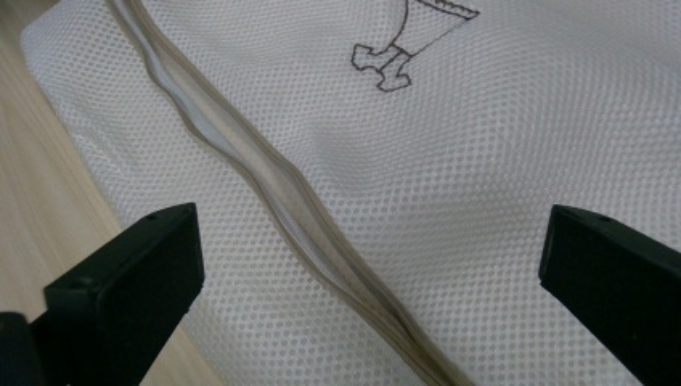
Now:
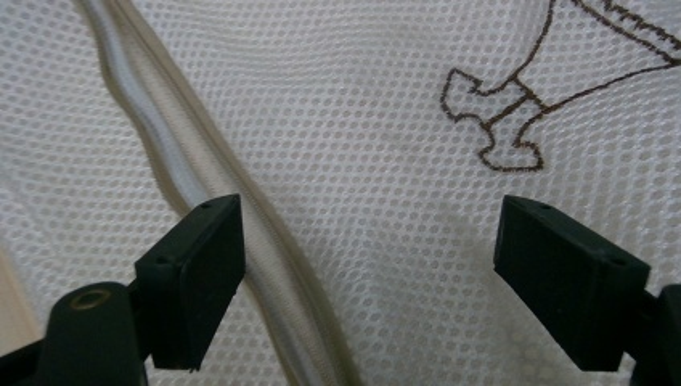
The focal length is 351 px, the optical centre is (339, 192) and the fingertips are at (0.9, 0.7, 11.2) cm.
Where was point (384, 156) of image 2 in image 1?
[321, 94]
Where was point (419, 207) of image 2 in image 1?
[345, 117]
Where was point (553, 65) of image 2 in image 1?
[412, 33]
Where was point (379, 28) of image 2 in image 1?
[310, 29]
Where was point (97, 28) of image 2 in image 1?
[143, 51]
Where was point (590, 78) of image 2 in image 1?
[432, 36]
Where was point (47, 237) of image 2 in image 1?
[123, 170]
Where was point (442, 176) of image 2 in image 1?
[356, 99]
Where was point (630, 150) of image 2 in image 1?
[457, 66]
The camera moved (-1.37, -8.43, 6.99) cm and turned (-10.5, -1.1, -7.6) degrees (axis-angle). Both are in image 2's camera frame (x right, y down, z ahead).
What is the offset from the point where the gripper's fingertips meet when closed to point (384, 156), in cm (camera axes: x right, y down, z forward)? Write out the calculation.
Match in image 1: (321, 94)
Lens distortion: small
With the camera's turn undone = (321, 94) rotated by (10.5, 1.1, 7.6) degrees = (345, 19)
Disparity in y = 19 - 156 = -137 px
Pixels from centre = 19 - 192 = -173 px
Depth = (focal length * move down - pixels from centre * move ahead) / disparity = (351 * (-8.43) - (-173) * 6.99) / (-137) = (-2958.93 - (-1209.27)) / (-137) = -1749.66 / (-137) = 12.8 cm
Right of the camera = (x - centre x) * depth / focal length = (384 - 339) * 12.8 / 351 = 1.6 cm
Down from the camera = (y - centre y) * depth / focal length = (156 - 192) * 12.8 / 351 = -1.3 cm
From the fingertips = (right, down, depth) - fingertips = (1.6, -1.3, 12.8) - (0.9, 0.7, 11.2) = (0.7, -2.0, 1.6) cm
Would the fingertips close on that exact spot? no
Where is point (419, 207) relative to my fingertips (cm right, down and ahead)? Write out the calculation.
Match in image 1: (345, 117)
Lens distortion: small
With the camera's turn undone = (345, 117) rotated by (10.5, 1.1, 7.6) degrees = (367, 48)
Disparity in y = 48 - 207 = -159 px
Pixels from centre = 48 - 192 = -144 px
Depth = (focal length * move down - pixels from centre * move ahead) / disparity = (351 * (-8.43) - (-144) * 6.99) / (-159) = (-2958.93 - (-1006.56)) / (-159) = -1952.37 / (-159) = 12.3 cm
Right of the camera = (x - centre x) * depth / focal length = (419 - 339) * 12.3 / 351 = 2.8 cm
Down from the camera = (y - centre y) * depth / focal length = (207 - 192) * 12.3 / 351 = 0.5 cm
From the fingertips = (right, down, depth) - fingertips = (2.8, 0.5, 12.3) - (0.9, 0.7, 11.2) = (1.9, -0.2, 1.1) cm
Would the fingertips close on that exact spot? maybe
